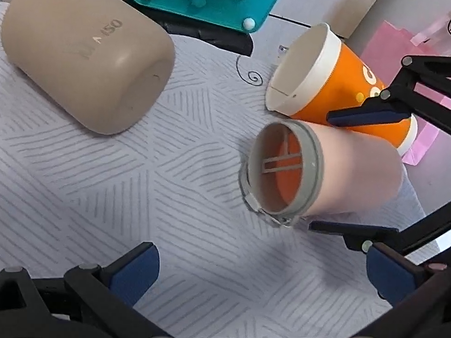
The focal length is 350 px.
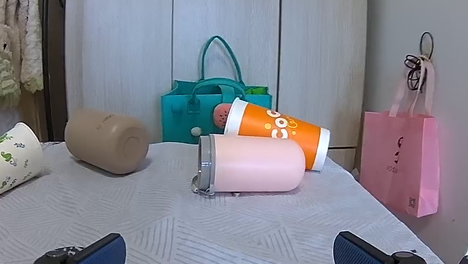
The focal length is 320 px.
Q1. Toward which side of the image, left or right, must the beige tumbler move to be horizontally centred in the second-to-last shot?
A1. right

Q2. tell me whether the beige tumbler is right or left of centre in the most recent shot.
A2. left

